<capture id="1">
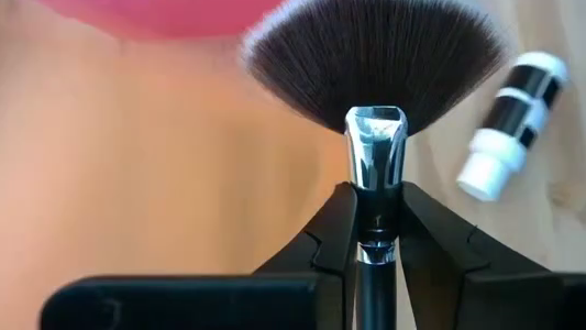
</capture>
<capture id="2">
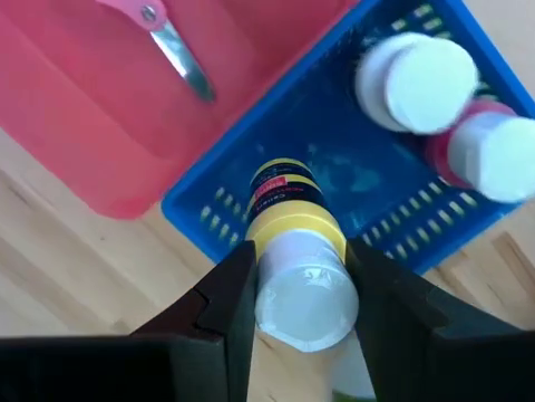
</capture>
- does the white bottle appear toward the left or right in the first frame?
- Right.
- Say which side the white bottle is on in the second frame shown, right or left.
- Right.
